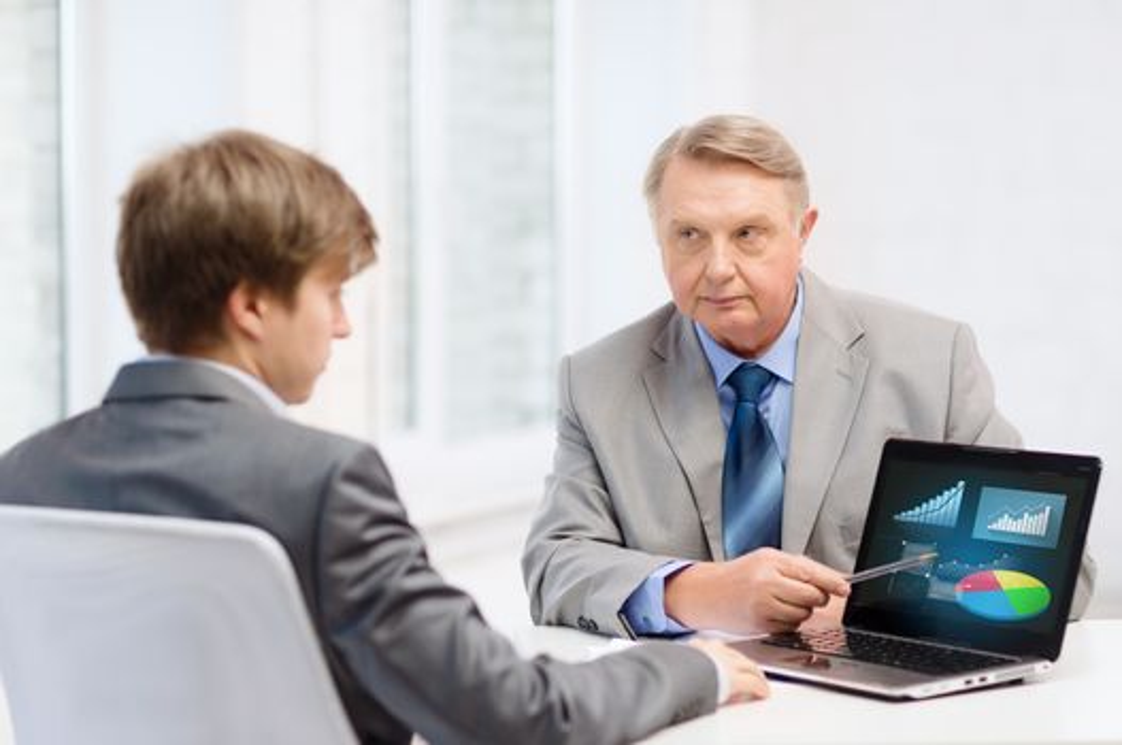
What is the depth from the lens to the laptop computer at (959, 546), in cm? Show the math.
Edges: (733, 645), (1063, 642)
Actual size across the view: about 29.0 cm
Size in the image = sqrt((1063 - 733)^2 + (645 - 642)^2) = 330 px
Focal length: about 2440 px
Depth = focal length * actual size / size in the image = 2440 * 29.0 / 330 = 214.4 cm
